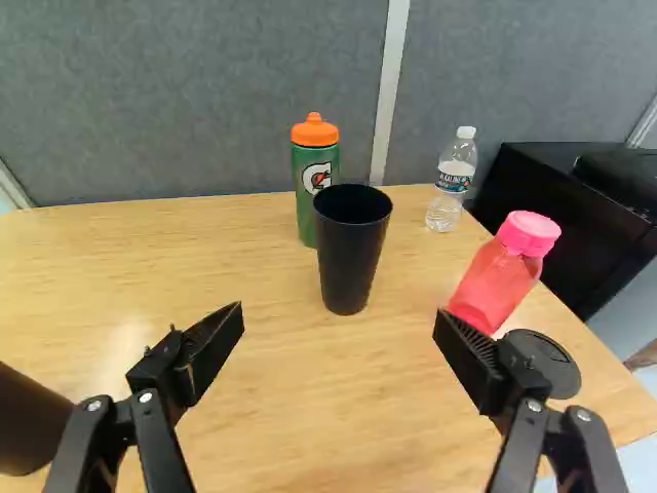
- If the image's left-right axis were reversed, which side of the pink bottle at pixel x=505, y=269 would the green bottle at pixel x=315, y=156 be on: right or left?
- Right.
- A guess about which side of the black cup the pink bottle at pixel x=505, y=269 is on turned out correct. Which side was guessed, left or right?
- Right.
